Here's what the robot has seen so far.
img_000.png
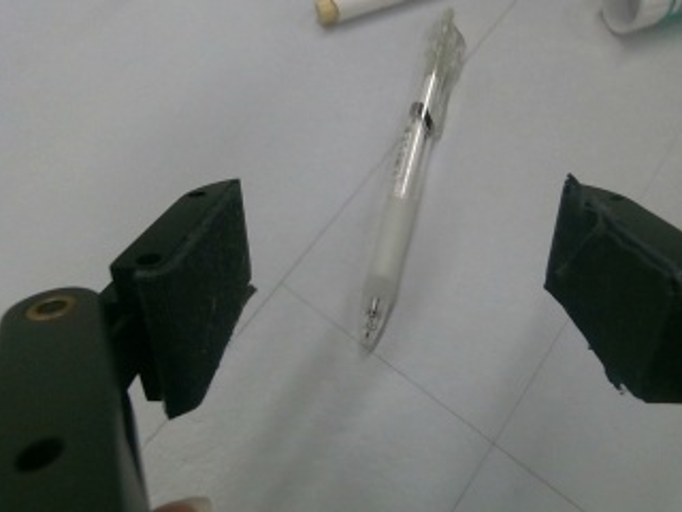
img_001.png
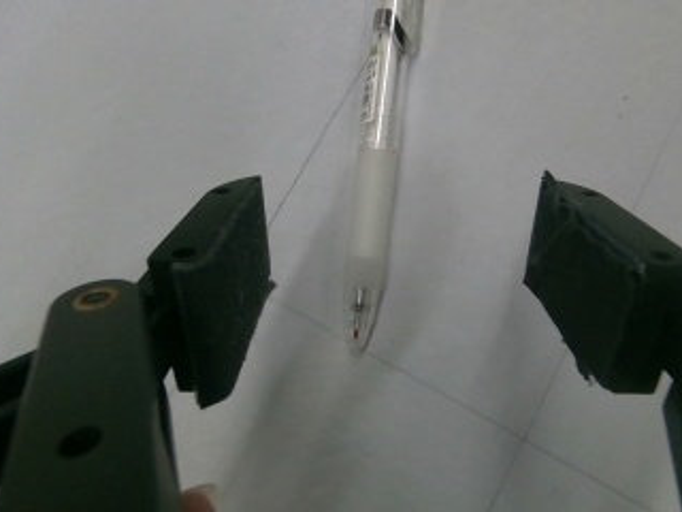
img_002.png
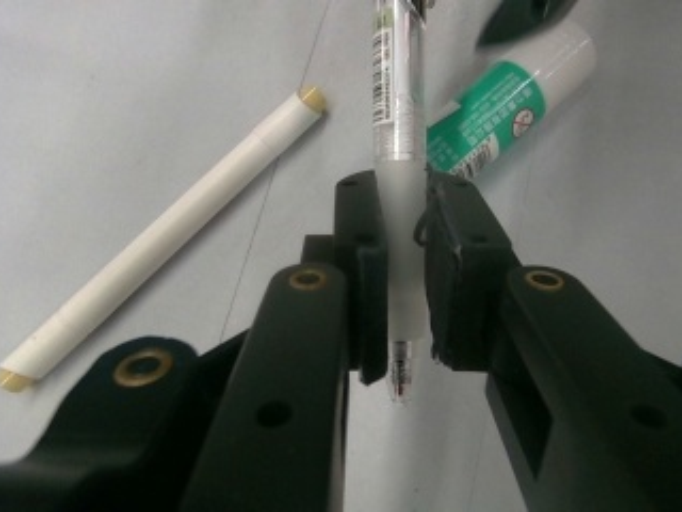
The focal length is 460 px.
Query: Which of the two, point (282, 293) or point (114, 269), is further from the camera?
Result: point (114, 269)
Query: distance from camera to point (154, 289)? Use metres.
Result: approx. 0.170 m
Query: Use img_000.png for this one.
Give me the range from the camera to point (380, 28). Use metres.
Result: approx. 0.206 m
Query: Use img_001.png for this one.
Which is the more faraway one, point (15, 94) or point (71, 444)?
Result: point (15, 94)
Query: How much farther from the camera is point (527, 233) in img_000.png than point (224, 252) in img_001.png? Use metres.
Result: 0.089 m
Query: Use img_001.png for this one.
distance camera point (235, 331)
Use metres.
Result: approx. 0.091 m
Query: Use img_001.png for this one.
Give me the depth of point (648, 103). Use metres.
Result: approx. 0.135 m
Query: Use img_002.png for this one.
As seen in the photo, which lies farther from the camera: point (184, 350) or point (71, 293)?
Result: point (71, 293)
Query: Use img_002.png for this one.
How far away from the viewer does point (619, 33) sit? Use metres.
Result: approx. 0.173 m
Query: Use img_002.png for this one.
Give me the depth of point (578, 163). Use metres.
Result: approx. 0.162 m
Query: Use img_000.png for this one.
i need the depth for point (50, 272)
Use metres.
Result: approx. 0.178 m
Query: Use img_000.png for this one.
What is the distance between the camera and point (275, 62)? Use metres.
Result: approx. 0.203 m
